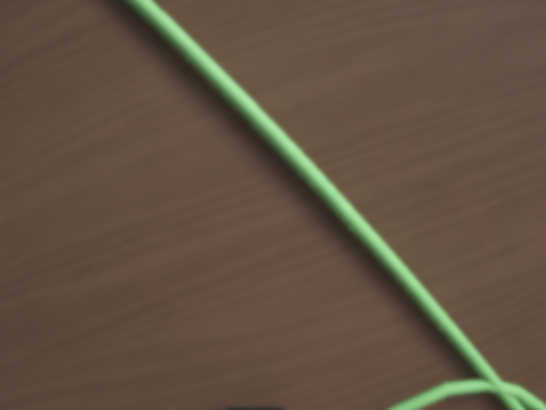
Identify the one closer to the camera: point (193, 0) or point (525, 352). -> point (193, 0)
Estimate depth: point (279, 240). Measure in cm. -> 10.7 centimetres
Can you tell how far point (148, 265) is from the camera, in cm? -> 10.7 centimetres
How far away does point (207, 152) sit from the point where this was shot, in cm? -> 10.2 centimetres
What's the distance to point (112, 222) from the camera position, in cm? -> 10.4 centimetres
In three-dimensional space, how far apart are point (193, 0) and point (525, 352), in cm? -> 12.4 centimetres
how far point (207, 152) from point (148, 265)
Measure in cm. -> 2.9 centimetres
